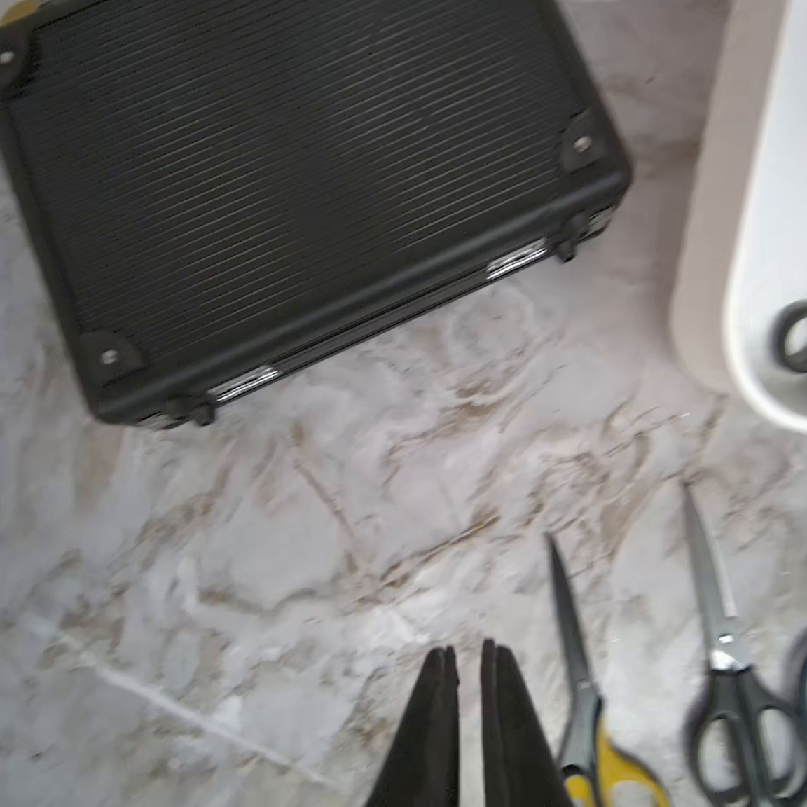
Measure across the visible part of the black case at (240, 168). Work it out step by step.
Real span ≈ 27.5 cm
Opposite edges: (34, 248), (572, 42)
Span in the image = √((572 − 34)² + (248 − 42)²) = 576 px
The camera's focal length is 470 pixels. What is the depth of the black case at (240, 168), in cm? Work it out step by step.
Depth = focal length × real span / span in the image = 470 × 27.5 / 576 = 22.4 cm
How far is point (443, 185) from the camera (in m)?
0.23
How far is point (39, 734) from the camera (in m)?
0.26
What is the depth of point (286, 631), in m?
0.27
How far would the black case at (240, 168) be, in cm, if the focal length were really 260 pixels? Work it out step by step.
Depth = focal length × real span / span in the image = 260 × 27.5 / 576 = 12.4 cm
